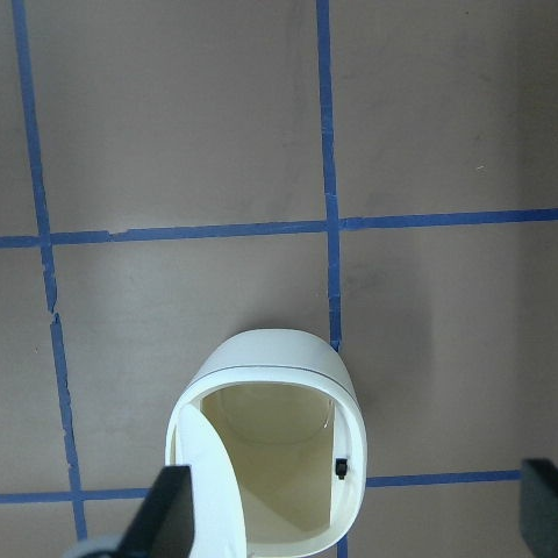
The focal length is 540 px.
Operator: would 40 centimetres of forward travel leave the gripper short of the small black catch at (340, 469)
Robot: No.
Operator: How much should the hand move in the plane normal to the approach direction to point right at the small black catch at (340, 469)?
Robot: 0.5 centimetres to the right, then 8.2 centimetres down.
